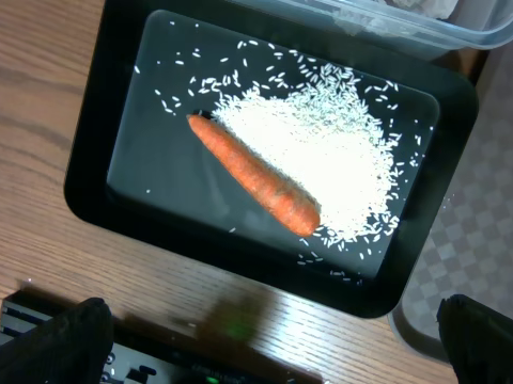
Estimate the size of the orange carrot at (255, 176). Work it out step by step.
Real size: about 13.4 cm
Opposite edges: (188, 121), (316, 227)
Size in the image = sqrt((316 - 188)^2 + (227 - 121)^2) = 166 px
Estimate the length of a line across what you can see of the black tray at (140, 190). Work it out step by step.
Real size: about 27.9 cm
Opposite edges: (87, 83), (438, 205)
Size in the image = sqrt((438 - 87)^2 + (205 - 83)^2) = 372 px
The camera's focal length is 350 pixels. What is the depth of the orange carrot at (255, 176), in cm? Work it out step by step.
Depth = focal length * real size / size in the image = 350 * 13.4 / 166 = 28.3 cm
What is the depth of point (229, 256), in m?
0.290
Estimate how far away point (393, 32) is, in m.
0.210
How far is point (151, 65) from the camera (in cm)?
28.5
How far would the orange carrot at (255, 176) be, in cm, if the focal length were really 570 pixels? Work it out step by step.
Depth = focal length * real size / size in the image = 570 * 13.4 / 166 = 46.0 cm
